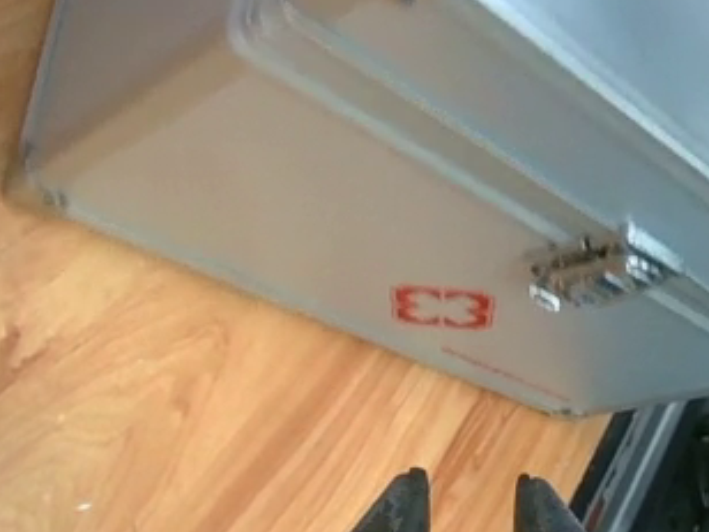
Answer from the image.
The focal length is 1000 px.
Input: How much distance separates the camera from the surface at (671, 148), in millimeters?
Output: 226 mm.
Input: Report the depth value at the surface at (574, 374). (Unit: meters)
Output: The camera is 0.367 m from the surface at (574, 374).
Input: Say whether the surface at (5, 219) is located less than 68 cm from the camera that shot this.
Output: yep
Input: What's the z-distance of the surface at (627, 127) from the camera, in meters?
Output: 0.220 m or so.
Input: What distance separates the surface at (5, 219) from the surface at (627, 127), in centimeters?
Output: roughly 17.2 cm
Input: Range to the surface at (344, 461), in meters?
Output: Around 0.346 m.
